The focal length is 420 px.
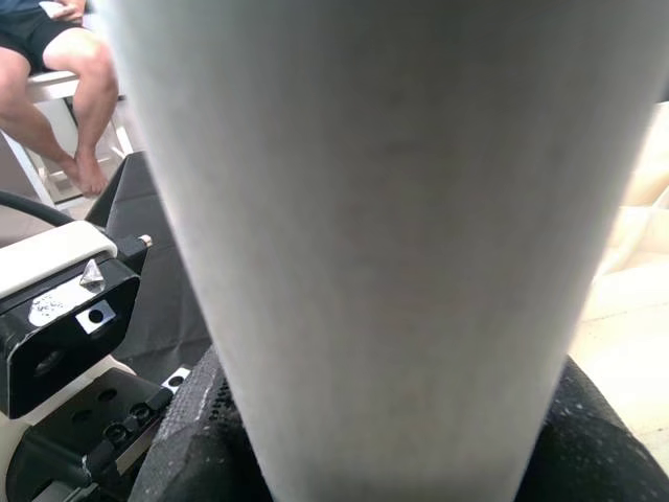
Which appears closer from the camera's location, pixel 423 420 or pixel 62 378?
pixel 423 420

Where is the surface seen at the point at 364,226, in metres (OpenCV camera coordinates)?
(0.003, -0.002, 0.046)

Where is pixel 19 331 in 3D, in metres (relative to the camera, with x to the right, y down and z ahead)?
(-0.081, 0.021, 0.109)

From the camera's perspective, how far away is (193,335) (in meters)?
0.36

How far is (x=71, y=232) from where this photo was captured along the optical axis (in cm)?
12.7

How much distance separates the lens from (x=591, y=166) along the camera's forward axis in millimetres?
45

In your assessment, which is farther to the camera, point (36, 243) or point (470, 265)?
point (36, 243)

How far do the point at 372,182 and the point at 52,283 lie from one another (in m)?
0.11

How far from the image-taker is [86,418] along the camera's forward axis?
0.14 m

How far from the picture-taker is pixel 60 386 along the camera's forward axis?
130 mm

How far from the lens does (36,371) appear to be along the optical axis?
0.12 meters

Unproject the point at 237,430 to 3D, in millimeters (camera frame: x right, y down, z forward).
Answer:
(-14, 27, 63)

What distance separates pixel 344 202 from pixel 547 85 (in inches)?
0.89

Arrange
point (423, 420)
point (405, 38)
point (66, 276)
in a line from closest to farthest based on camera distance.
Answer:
1. point (405, 38)
2. point (423, 420)
3. point (66, 276)

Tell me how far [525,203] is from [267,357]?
0.04 meters

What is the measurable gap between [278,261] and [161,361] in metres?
0.33

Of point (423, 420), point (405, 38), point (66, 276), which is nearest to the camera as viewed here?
point (405, 38)

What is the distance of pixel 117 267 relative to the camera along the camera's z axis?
127 millimetres

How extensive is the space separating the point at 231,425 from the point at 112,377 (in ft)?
0.35

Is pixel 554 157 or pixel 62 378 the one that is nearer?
pixel 554 157

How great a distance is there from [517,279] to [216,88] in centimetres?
3.9

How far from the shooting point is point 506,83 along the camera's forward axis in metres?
0.04

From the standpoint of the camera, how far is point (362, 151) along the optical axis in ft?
0.14
